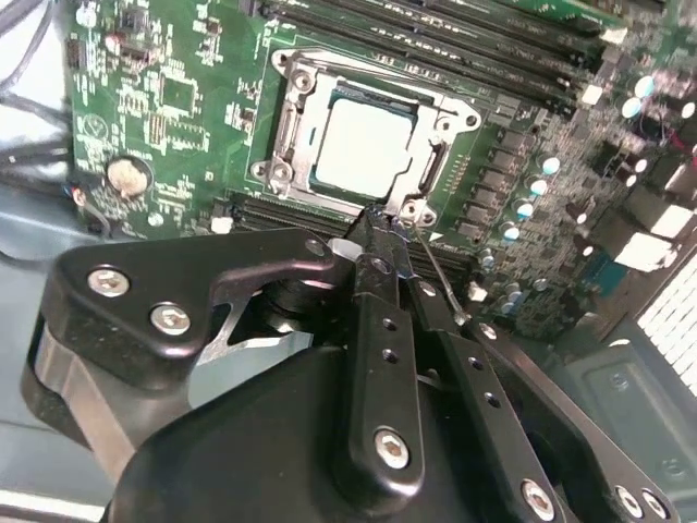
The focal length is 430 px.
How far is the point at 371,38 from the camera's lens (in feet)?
0.62

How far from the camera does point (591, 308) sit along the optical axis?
24.6cm

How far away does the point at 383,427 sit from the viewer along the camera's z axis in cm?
6.5

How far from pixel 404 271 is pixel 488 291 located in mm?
151

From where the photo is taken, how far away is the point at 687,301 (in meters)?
0.20

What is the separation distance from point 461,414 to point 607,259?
0.21 m

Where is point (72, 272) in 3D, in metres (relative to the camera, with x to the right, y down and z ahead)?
(-0.044, 0.002, 0.068)

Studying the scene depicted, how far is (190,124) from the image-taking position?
0.705 feet

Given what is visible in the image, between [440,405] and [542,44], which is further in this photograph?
[542,44]

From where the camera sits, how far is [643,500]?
7.9 centimetres

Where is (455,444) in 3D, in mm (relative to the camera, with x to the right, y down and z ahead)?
(20, 33, 77)

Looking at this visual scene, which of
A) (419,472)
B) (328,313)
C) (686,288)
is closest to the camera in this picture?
(419,472)

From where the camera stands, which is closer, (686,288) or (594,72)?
(594,72)

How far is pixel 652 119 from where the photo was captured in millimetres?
197

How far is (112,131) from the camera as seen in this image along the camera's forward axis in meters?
0.22

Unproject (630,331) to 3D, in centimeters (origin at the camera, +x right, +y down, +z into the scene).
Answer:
(15.1, 3.8, 22.8)

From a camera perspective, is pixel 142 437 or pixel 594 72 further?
pixel 594 72

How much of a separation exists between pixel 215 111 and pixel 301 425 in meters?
0.18

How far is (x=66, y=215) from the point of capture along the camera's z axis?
0.820 ft

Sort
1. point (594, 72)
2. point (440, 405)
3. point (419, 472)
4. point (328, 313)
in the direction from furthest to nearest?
point (594, 72)
point (328, 313)
point (440, 405)
point (419, 472)

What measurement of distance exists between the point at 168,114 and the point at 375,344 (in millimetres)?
183

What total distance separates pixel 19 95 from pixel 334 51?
16.9 centimetres

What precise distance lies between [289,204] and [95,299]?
0.17 meters
